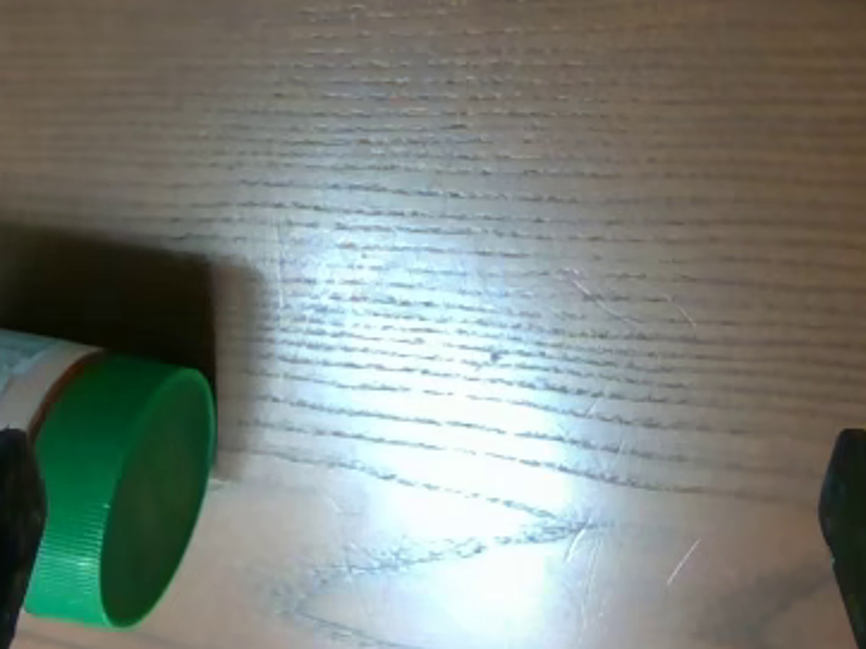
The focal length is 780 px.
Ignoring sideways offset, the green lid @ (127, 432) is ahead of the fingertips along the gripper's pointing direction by 7 centimetres.
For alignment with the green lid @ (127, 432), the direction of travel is left.
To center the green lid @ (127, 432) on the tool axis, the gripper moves 7 centimetres left and 5 centimetres down.
